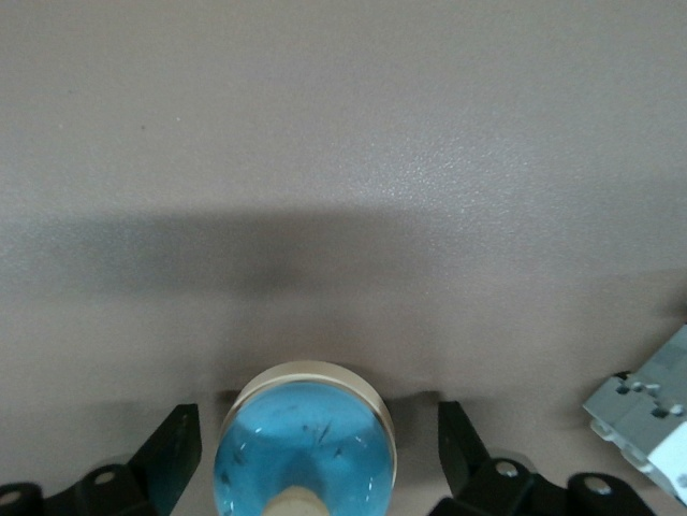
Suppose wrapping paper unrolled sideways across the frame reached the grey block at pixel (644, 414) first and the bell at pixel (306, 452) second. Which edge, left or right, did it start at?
right
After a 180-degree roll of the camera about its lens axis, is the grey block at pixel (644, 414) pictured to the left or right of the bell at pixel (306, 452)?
left
